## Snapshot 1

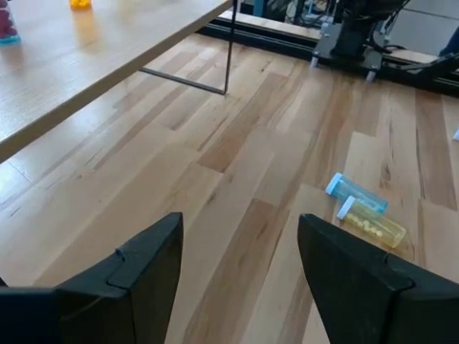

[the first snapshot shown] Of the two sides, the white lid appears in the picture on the right.
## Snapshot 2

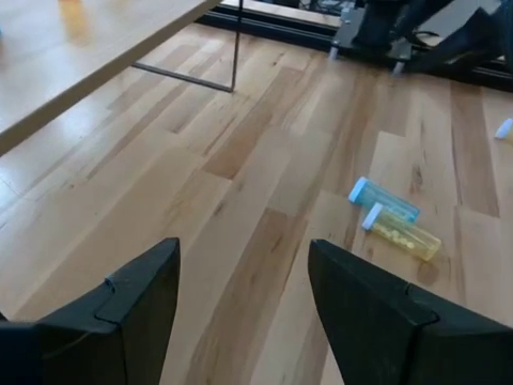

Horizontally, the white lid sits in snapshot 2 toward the right.
